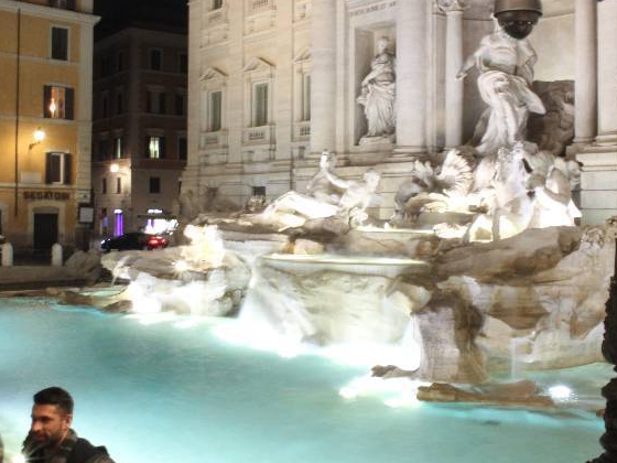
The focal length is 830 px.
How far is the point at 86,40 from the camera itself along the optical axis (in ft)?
114

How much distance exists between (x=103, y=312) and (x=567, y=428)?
10.1 m

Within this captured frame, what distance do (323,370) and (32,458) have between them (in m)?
7.23

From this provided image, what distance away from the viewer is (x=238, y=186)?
25.3 meters

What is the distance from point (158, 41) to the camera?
4254 cm

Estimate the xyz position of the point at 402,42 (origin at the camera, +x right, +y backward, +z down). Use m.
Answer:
(2.12, -18.59, -4.26)

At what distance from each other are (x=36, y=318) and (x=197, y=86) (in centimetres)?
1418

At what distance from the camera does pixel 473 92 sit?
1844 centimetres

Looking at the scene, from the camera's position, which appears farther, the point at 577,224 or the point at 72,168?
the point at 72,168

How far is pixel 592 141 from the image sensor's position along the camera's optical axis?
14967 millimetres

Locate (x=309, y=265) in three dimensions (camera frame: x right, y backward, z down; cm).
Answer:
(1, -1250, 51)

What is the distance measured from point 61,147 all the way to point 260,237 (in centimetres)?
2144

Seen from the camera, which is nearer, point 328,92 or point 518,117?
point 518,117

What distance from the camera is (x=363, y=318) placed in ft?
38.2

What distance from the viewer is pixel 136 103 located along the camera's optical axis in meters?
41.5

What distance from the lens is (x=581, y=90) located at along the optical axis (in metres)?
15.2

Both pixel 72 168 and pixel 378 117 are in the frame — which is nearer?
pixel 378 117

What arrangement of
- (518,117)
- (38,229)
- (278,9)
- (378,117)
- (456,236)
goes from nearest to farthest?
1. (456,236)
2. (518,117)
3. (378,117)
4. (278,9)
5. (38,229)

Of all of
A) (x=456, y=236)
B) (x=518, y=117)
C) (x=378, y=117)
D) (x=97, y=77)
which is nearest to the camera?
(x=456, y=236)

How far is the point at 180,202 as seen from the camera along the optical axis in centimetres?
2527

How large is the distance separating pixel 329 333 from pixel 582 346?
356cm

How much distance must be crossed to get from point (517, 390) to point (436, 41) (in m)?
11.4

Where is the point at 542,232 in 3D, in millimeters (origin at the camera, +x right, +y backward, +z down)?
(3128, -11066, 7)
